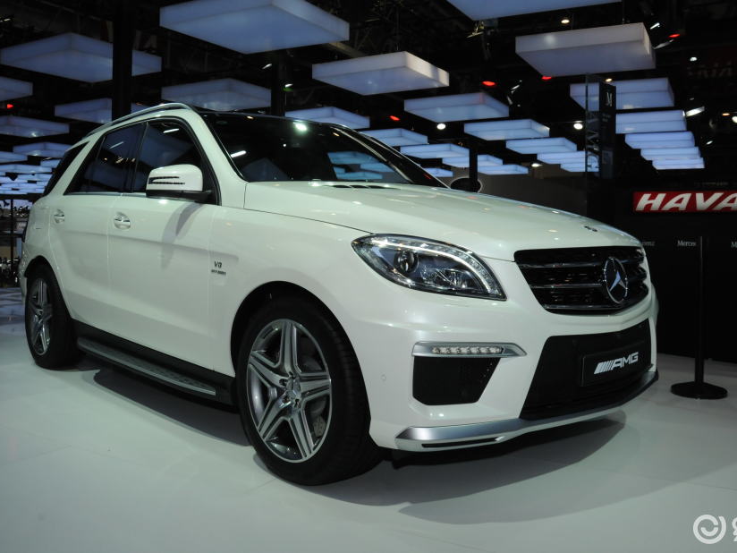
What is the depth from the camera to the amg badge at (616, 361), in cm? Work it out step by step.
Opposite edges: (593, 371), (639, 357)
True size across the line of sight ≈ 18.4 cm
Size in the image = sqrt((639 - 593)^2 + (371 - 357)^2) = 48 px
Focal length ≈ 660 px
Depth = focal length * true size / size in the image = 660 * 18.4 / 48 = 253.0 cm
